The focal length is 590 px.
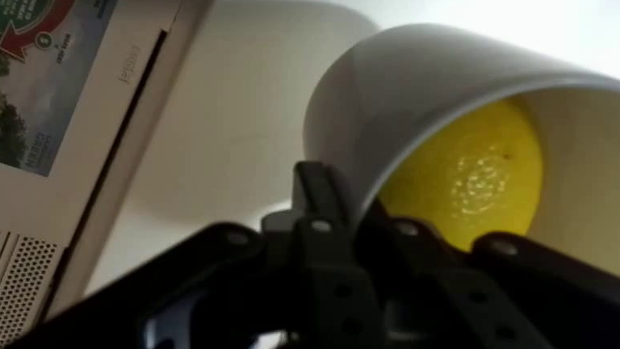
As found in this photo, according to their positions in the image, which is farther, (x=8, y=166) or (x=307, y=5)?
(x=8, y=166)

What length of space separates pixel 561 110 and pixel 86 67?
1.002 ft

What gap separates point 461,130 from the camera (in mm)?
196

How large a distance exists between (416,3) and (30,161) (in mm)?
292

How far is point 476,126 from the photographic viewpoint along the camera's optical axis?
19.8 centimetres

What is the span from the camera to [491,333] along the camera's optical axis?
94mm

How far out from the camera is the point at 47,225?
1.414 ft

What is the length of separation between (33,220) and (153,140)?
0.761ft

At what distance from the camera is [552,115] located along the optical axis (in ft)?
0.660

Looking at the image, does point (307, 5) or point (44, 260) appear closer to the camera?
point (307, 5)

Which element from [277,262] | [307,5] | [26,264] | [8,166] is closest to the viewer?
[277,262]

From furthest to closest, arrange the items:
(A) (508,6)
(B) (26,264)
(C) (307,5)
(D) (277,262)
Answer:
(B) (26,264), (A) (508,6), (C) (307,5), (D) (277,262)

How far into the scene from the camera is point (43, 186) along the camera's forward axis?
41.6 cm

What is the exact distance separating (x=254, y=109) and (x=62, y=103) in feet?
0.667

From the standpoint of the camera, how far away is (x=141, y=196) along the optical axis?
25.7 cm

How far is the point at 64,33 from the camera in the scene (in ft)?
1.233

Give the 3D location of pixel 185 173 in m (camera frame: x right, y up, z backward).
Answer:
(-0.055, 0.000, -0.259)

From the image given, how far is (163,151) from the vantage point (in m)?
0.251

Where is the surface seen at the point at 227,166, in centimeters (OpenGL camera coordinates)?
(-3.7, 0.3, -26.5)

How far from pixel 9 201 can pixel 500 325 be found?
403 mm

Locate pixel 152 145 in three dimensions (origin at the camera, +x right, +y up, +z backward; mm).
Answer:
(-67, 13, -248)

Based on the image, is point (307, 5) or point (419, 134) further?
point (307, 5)

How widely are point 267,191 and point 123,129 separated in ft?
0.632
